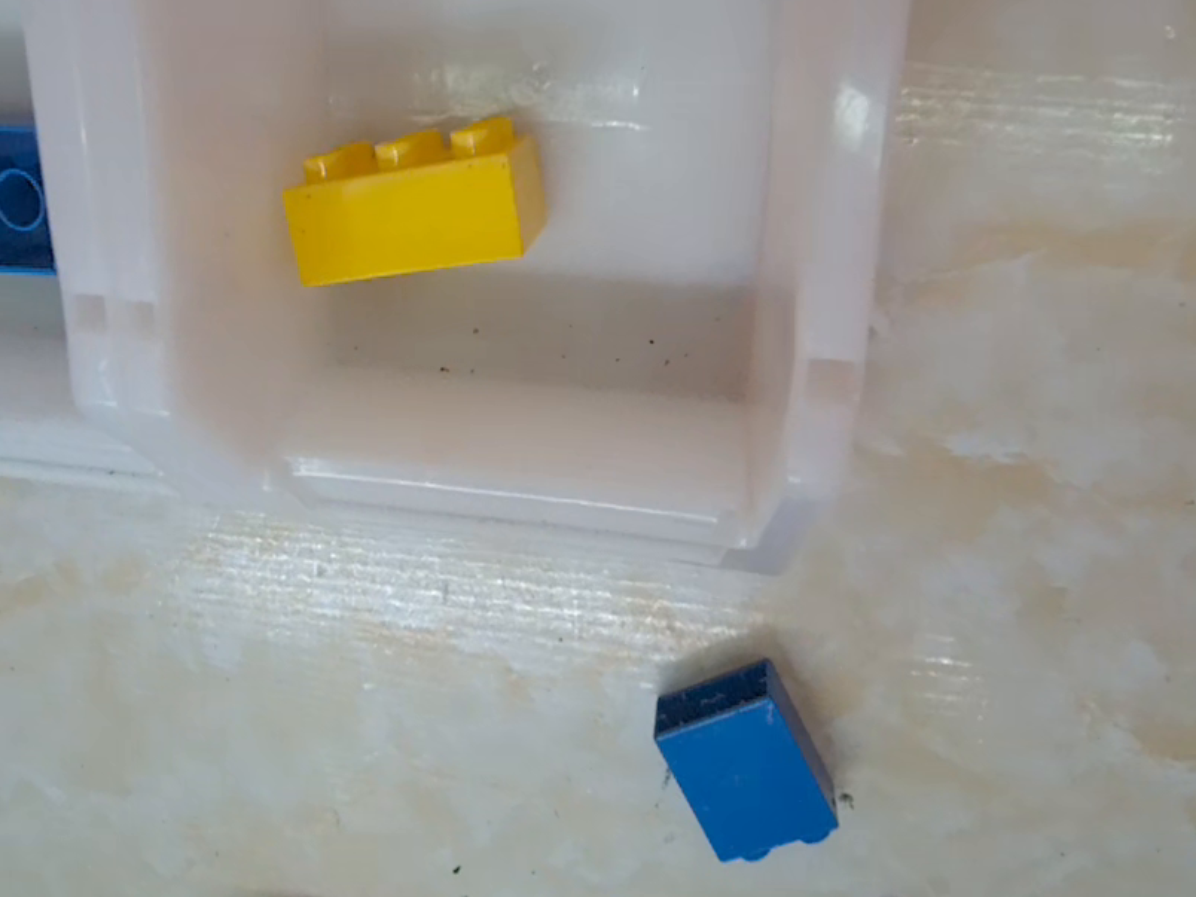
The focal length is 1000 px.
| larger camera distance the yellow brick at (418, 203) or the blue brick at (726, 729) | blue brick |
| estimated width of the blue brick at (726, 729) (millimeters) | 34 |
